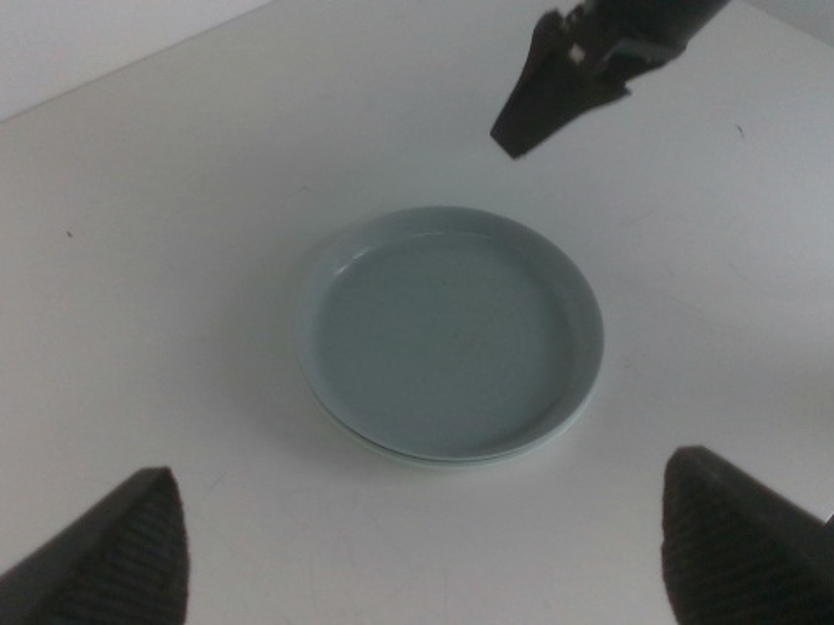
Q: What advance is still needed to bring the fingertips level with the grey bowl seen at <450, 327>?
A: 35.1 cm forward.
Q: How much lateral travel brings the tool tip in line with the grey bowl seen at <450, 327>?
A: It's 2.4 cm right.
